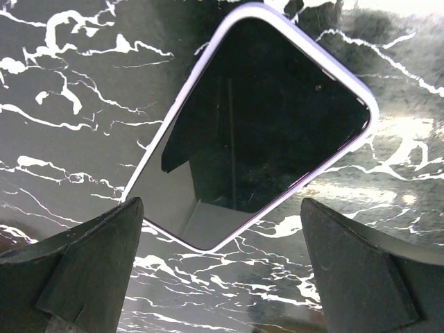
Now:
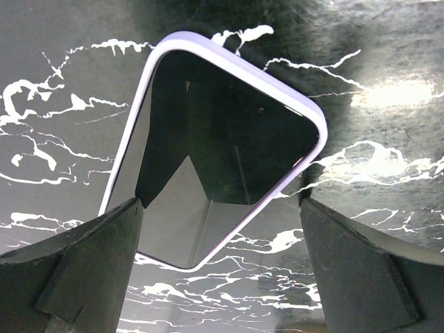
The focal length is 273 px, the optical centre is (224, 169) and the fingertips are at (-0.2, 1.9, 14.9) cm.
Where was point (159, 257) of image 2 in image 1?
[165, 227]
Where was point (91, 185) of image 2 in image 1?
[111, 136]
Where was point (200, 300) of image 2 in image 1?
[189, 280]
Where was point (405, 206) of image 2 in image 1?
[417, 205]
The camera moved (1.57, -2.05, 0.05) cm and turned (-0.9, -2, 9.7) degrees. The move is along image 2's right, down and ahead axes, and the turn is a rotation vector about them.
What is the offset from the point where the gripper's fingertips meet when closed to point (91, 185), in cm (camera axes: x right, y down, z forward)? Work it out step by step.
Match in image 1: (111, 136)
Lens distortion: small
Without the rotation = (111, 136) rotated by (0.9, 2, -9.7) degrees = (118, 151)
Disparity in y = 151 - 185 = -34 px
Pixels from centre = 151 - 169 = -18 px
Depth = (focal length × move down - pixels from centre × move ahead) / disparity = (273 × (-2.05) - (-18) × 0.05) / (-34) = (-559.65 - (-0.9)) / (-34) = -558.75 / (-34) = 16.4 cm
Right of the camera = (x - centre x) × depth / focal length = (91 - 224) × 16.4 / 273 = -8.0 cm
Down from the camera = (y - centre y) × depth / focal length = (185 - 169) × 16.4 / 273 = 1.0 cm
Offset = (right, down, depth) - fingertips = (-8.0, 1.0, 16.4) - (-0.2, 1.9, 14.9) = (-7.8, -0.9, 1.5) cm
Is that point where the fingertips would close? no
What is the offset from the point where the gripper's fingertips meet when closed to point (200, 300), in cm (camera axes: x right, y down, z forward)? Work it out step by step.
Match in image 1: (189, 280)
Lens distortion: small
Without the rotation = (189, 280) rotated by (0.9, 2, -9.7) degrees = (217, 278)
Disparity in y = 278 - 300 = -22 px
Pixels from centre = 278 - 169 = 109 px
Depth = (focal length × move down - pixels from centre × move ahead) / disparity = (273 × (-2.05) - 109 × 0.05) / (-22) = (-559.65 - 5.45) / (-22) = -565.1 / (-22) = 25.7 cm
Right of the camera ≈ -2.3 cm
Down from the camera ≈ 12.5 cm
Offset = (right, down, depth) - fingertips = (-2.3, 12.5, 25.7) - (-0.2, 1.9, 14.9) = (-2.1, 10.6, 10.8) cm
Is that point where the fingertips would close? no
